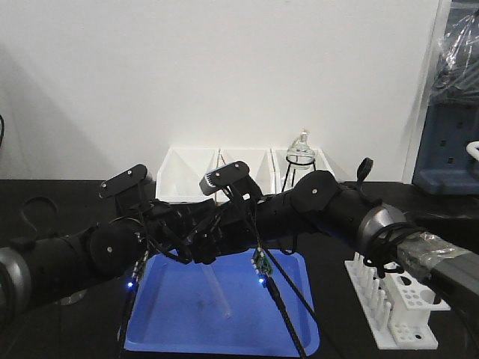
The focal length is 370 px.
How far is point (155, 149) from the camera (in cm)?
113.9
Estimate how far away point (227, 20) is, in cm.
99.3
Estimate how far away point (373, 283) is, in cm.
68.7
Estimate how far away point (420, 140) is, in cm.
110.2
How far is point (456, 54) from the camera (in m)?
0.942
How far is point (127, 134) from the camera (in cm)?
112.6
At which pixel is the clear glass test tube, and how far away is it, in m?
(75, 241), 0.347 m
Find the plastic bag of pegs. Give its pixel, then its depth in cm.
(458, 57), 94.2 cm
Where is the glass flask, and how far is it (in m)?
(301, 153), 1.014 m
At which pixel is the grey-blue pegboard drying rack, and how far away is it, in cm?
(444, 167), 113.0 cm
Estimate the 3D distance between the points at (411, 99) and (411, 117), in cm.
5.5
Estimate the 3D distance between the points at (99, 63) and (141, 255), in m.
0.807
